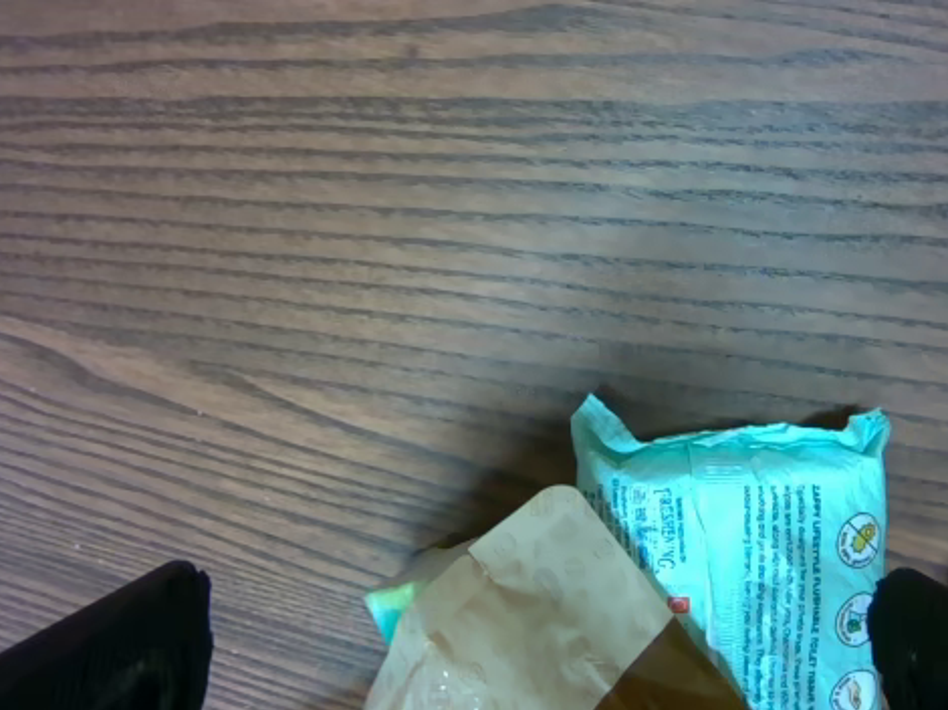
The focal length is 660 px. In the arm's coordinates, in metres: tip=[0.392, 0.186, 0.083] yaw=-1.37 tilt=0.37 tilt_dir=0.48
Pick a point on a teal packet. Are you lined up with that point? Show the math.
Teal packet: pixel (769, 527)
Spot straight below the gripper: (587, 495)
Offset right in the picture ≈ 0.041 m
Offset up in the picture ≈ -0.006 m
Picture right, in the arm's axes = (cos(yaw), sin(yaw)) = (cos(-1.37), sin(-1.37)) = (0.199, -0.980)
Picture up, in the arm's axes = (-sin(yaw), cos(yaw)) = (0.980, 0.199)
Move = offset right × picture right + offset up × picture up = 0.041 × (0.199, -0.980) + (-0.006) × (0.980, 0.199) = (0.002, -0.041) m
New position = tip + move = (0.392, 0.186) + (0.002, -0.041) = (0.394, 0.145) m
Length of the move = √(0.002² + (-0.041)²) = 0.041 m
Lined up (within 0.02 m)? 0.041 ≥ 0.02, so no
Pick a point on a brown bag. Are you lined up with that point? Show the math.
Brown bag: pixel (529, 626)
Spot straight below the gripper: (587, 495)
Offset right in the picture ≈ -0.011 m
Offset up in the picture ≈ -0.026 m
Picture right, in the arm's axes = (cos(yaw), sin(yaw)) = (cos(-1.37), sin(-1.37)) = (0.199, -0.980)
Picture up, in the arm's axes = (-sin(yaw), cos(yaw)) = (0.980, 0.199)
Move = offset right × picture right + offset up × picture up = -0.011 × (0.199, -0.980) + (-0.026) × (0.980, 0.199) = (-0.028, 0.006) m
New position = tip + move = (0.392, 0.186) + (-0.028, 0.006) = (0.364, 0.192) m
Length of the move = √((-0.028)² + 0.006²) = 0.029 m
Lined up (within 0.02 m)? 0.029 ≥ 0.02, so no
